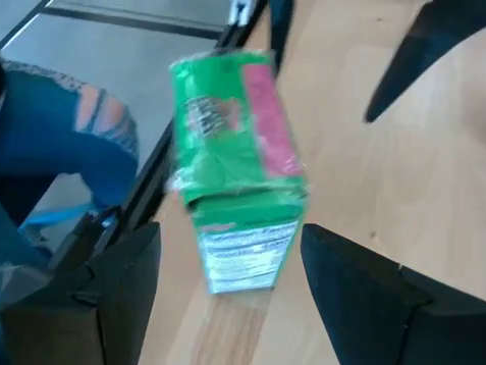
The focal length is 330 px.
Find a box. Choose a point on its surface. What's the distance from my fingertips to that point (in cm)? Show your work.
Where the fingertips would meet: pixel (234, 238), depth ≈ 10.9 cm
Box: pixel (239, 179), depth ≈ 10.8 cm
Ahead = object depth − fingertip depth = 10.8 − 10.9 = -0.1 cm
Right of the fingertips ≈ 0.2 cm
Down from the fingertips ≈ -1.9 cm
Distance = √(ahead² + right² + down²) = √((-0.1)² + 0.2² + (-1.9)²) = 1.9 cm
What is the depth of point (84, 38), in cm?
175.6
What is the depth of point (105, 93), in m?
0.70
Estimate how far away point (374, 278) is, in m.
0.07
